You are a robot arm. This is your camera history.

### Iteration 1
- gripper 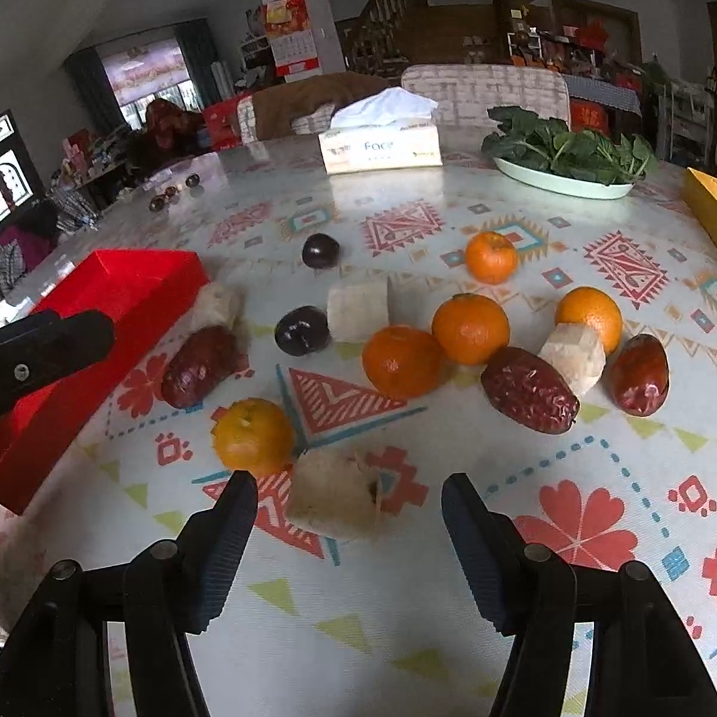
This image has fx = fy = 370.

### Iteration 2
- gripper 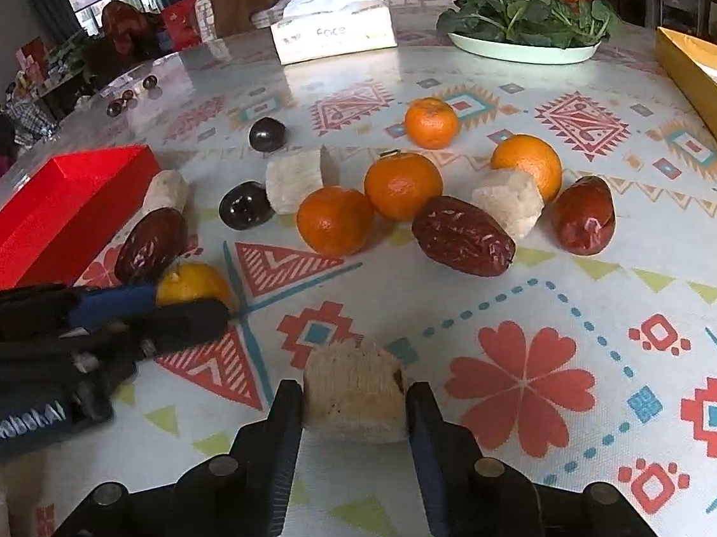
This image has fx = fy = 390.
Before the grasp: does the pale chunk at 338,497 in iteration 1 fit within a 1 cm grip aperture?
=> No.
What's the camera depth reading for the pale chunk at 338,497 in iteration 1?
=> Estimated at 10.5 cm.
